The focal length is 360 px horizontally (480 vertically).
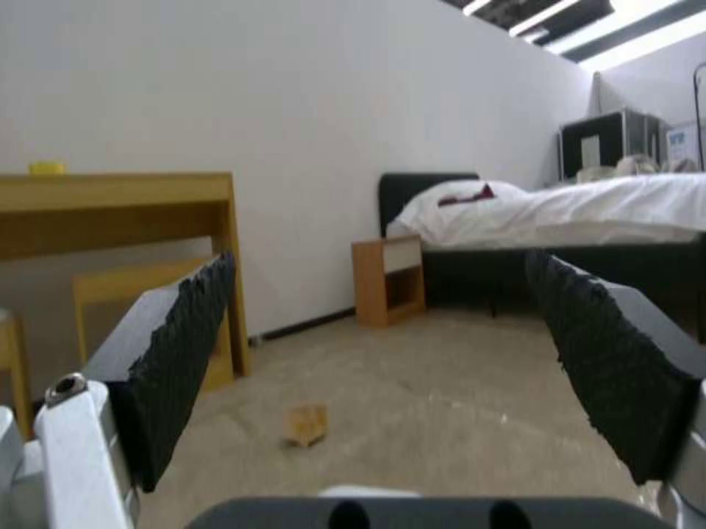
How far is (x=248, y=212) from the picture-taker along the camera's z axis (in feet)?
7.816

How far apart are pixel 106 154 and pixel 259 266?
974 millimetres

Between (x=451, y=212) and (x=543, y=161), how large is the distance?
2889mm

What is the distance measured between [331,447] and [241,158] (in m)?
1.684

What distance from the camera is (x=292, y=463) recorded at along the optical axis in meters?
1.093

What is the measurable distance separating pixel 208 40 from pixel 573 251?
2.316 meters

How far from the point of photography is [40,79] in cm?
176.9

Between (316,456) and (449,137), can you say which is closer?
(316,456)

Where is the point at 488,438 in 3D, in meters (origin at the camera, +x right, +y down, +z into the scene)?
(0.408, 0.393, 1.081)

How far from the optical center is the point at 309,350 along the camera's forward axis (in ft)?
7.021

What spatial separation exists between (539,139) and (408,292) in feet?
10.163

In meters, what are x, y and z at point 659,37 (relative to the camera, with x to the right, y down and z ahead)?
(4.286, -2.401, 5.018)

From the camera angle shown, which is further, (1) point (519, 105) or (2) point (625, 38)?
(2) point (625, 38)

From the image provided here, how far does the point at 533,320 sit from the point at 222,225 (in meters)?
1.810

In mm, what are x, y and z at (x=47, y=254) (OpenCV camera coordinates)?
(-1450, -37, 1689)

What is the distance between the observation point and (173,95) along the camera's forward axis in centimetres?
211.7

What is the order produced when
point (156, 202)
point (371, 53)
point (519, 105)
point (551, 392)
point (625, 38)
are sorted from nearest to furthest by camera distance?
1. point (551, 392)
2. point (156, 202)
3. point (371, 53)
4. point (519, 105)
5. point (625, 38)

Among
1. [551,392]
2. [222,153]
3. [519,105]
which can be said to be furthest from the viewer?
[519,105]

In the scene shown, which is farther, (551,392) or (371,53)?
(371,53)

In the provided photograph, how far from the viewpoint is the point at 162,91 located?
208.2 centimetres

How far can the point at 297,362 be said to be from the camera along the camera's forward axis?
1.966m

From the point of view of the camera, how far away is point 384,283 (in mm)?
2361

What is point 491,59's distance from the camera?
3951 mm
